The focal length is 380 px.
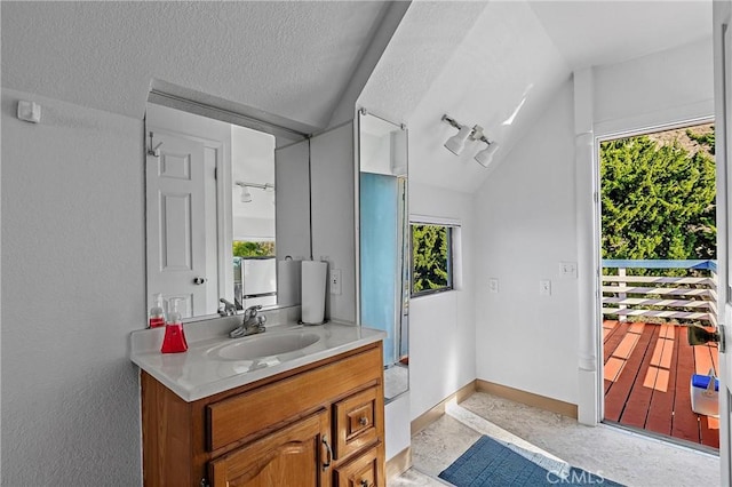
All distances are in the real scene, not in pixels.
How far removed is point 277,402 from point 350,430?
1.30ft

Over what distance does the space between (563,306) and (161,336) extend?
2.49 m

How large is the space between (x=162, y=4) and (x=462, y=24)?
1.19 m

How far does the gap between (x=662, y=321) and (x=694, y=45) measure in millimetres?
2306

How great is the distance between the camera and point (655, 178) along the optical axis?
3.05 metres

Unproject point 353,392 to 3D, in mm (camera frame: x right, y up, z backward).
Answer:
(-46, -575, -1479)

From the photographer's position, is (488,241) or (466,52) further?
(488,241)

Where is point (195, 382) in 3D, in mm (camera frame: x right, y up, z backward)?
(-459, -373, -1031)

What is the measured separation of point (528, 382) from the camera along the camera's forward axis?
2848 mm

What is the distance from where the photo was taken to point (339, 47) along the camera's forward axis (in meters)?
1.58

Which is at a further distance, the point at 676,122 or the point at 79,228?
the point at 676,122

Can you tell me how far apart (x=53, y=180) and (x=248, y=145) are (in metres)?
0.77

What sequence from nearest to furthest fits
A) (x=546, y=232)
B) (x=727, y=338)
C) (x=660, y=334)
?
(x=727, y=338), (x=546, y=232), (x=660, y=334)

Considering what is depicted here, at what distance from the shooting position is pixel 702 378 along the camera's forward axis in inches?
102

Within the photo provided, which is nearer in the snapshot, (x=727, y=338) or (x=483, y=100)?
(x=727, y=338)

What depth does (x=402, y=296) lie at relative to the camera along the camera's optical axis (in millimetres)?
2033

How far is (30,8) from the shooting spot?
1009mm

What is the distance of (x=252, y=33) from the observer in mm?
1354

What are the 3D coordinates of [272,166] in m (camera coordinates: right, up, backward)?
(-0.45, 0.37, -1.85)

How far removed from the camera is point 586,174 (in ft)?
8.32

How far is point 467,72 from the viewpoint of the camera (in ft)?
6.64

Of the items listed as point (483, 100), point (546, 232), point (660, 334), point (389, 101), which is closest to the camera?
point (389, 101)

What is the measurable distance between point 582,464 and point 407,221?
5.37ft
